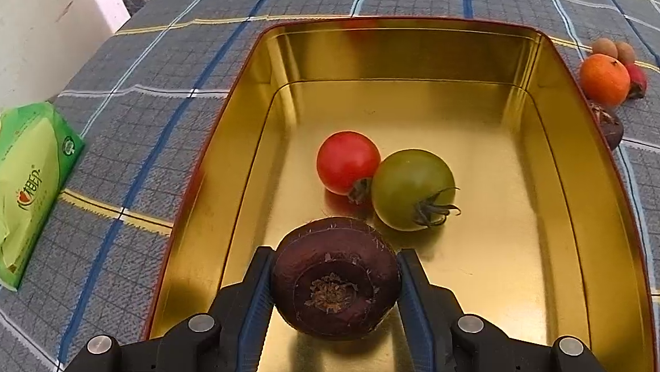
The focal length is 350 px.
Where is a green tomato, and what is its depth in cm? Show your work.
Location: (413, 189)
Edge pixels: (370, 196), (455, 184)
Apparent span = sqrt((455 - 370)^2 + (196 - 184)^2) = 86 px
Actual span ≈ 3.8 cm
Distance from the camera = focal length * actual span / apparent span = 350 * 3.8 / 86 = 15.5 cm
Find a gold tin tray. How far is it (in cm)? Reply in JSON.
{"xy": [577, 179], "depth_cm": 14.4}
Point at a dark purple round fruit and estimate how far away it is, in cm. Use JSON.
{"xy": [336, 287], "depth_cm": 9.6}
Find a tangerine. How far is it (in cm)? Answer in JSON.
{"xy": [603, 78], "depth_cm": 17.9}
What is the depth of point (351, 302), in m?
0.096
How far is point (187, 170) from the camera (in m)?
0.204
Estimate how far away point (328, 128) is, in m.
0.210
